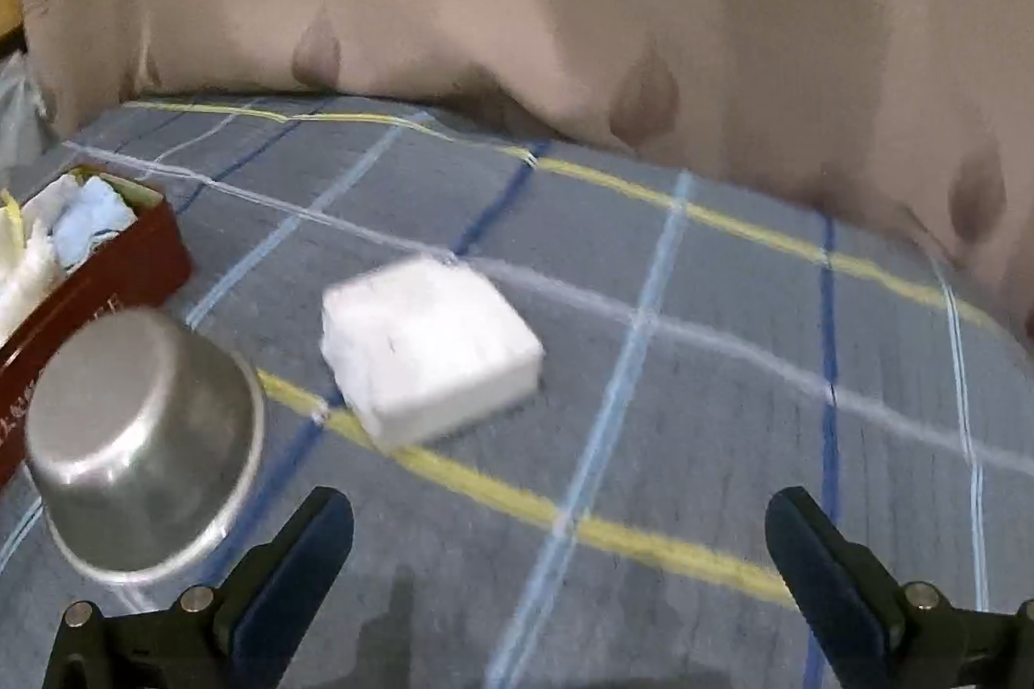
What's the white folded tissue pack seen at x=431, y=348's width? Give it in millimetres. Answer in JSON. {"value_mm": 76}
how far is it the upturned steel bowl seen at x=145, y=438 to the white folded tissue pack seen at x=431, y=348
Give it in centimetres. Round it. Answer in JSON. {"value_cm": 11}
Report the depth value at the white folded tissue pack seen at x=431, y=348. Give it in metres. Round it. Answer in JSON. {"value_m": 0.18}
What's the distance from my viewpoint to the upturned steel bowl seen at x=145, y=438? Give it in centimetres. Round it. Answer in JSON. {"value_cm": 12}
